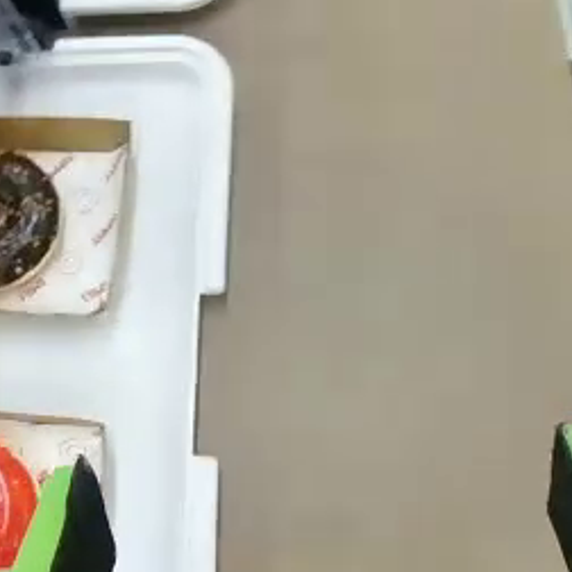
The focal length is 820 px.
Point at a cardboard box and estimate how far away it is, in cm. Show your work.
Pixel: (85, 155)
Endpoints: (7, 312), (25, 120)
Apparent span = sqrt((25 - 7)^2 + (312 - 120)^2) = 193 px
True span: about 12.8 cm
Depth = focal length * true span / apparent span = 820 * 12.8 / 193 = 54.4 cm
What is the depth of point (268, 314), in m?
0.51
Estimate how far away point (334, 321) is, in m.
0.51
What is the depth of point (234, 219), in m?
0.53
